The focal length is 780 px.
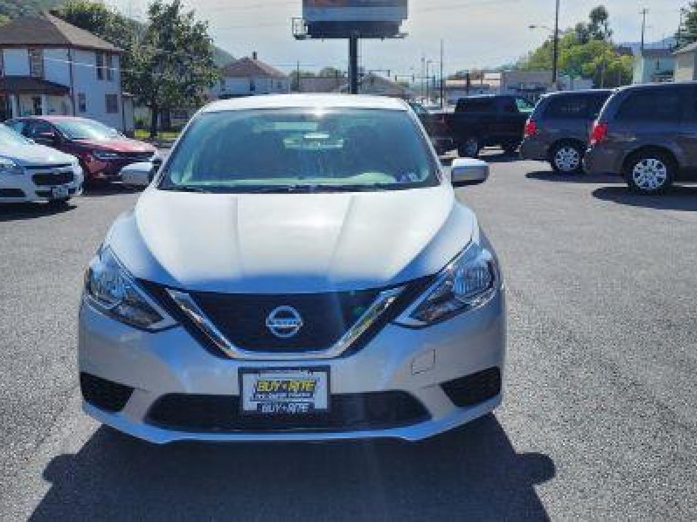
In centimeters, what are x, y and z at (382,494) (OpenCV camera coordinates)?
(13, 94, 311)

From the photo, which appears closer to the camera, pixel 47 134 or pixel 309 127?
pixel 309 127

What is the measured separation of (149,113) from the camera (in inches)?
2832

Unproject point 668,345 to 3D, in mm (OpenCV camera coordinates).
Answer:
(2065, 550, 5066)

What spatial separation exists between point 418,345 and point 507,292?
3729 millimetres

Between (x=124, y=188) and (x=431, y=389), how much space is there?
562 inches

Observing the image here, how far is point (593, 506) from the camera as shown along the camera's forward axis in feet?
9.90

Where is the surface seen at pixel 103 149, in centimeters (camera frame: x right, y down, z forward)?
(-502, -228, 1576)

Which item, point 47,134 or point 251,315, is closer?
point 251,315

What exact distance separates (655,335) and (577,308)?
0.77 meters

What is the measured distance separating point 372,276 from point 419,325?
26 cm

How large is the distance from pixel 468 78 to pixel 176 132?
2478 centimetres

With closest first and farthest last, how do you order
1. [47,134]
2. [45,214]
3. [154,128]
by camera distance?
1. [45,214]
2. [47,134]
3. [154,128]

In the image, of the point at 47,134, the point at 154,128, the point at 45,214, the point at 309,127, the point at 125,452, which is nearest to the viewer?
the point at 125,452

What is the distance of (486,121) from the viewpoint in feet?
78.3

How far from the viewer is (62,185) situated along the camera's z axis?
1225cm

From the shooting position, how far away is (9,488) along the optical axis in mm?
3153

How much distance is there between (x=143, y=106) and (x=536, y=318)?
2471 inches

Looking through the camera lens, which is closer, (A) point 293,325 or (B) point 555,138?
(A) point 293,325

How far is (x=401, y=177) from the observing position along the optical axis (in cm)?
428

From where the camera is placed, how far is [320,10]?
62.4 m

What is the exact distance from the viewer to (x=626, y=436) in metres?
3.65

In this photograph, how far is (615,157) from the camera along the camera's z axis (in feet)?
43.2
